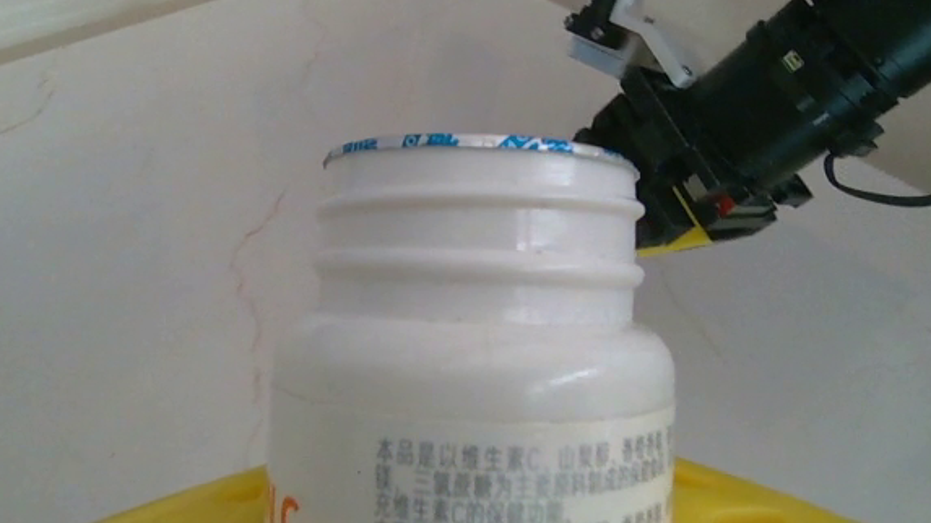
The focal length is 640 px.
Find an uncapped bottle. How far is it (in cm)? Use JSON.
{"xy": [470, 397], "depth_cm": 5.4}
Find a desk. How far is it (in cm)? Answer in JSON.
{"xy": [169, 185], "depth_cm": 38.2}
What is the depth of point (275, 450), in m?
0.064
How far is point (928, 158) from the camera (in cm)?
58.0
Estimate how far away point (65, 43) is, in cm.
47.5
